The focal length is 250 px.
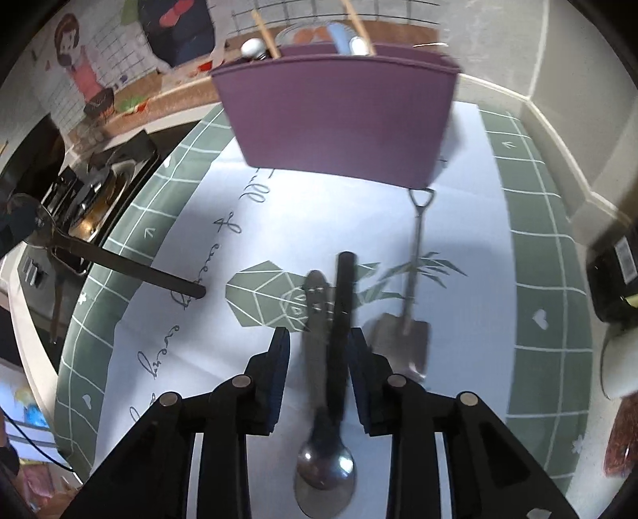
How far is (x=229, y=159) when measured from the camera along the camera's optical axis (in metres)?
0.24

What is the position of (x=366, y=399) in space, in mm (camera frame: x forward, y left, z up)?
(75, -17, -44)

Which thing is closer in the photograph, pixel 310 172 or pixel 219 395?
pixel 219 395

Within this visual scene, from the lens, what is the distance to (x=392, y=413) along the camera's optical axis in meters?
0.07

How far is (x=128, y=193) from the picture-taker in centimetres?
24.0

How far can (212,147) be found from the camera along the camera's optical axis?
0.820ft

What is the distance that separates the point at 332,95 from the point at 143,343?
229mm

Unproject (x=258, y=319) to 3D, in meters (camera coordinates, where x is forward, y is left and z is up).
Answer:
(0.155, 0.038, -0.032)

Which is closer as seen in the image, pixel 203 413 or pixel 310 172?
pixel 203 413

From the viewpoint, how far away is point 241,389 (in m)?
0.07

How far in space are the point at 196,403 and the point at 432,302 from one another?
0.14 m

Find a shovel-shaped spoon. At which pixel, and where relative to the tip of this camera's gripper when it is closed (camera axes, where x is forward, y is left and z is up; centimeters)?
(410, 303), offset (1.8, -5.8, 1.6)

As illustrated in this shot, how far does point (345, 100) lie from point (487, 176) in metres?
0.15

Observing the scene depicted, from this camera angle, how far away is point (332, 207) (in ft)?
0.62

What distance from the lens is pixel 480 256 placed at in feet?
0.50

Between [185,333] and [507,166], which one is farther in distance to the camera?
[507,166]

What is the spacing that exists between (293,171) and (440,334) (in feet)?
0.59

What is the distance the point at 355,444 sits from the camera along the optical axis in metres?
0.11
